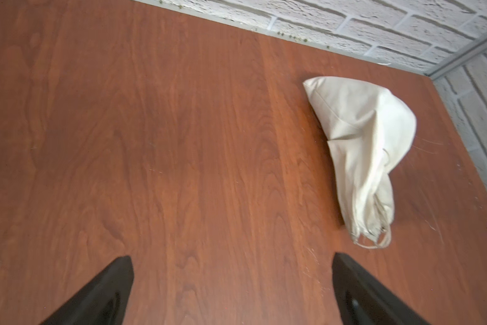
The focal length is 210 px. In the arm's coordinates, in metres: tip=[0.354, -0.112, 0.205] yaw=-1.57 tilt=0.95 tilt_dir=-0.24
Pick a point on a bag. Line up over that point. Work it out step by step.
Bag: at (368, 122)
Where the gripper would land: (183, 255)
Error right in the image ~ 0.251 m
Error up in the image ~ 0.171 m
Image right, in the arm's axes = (cos(yaw), sin(yaw)) = (cos(-1.57), sin(-1.57)) = (0.001, -1.000)
Image up, in the arm's axes = (-sin(yaw), cos(yaw)) = (1.000, 0.001)
Move = error right * image right + error up * image up = 0.251 * (0.001, -1.000) + 0.171 * (1.000, 0.001) = (0.171, -0.251) m
New position = tip + move = (0.354, -0.112) + (0.171, -0.251) = (0.525, -0.363) m
Distance to move = sqrt(0.171**2 + (-0.251)**2) = 0.304 m
Lined up before the move (within 0.02 m)? 0.304 >= 0.02, so no
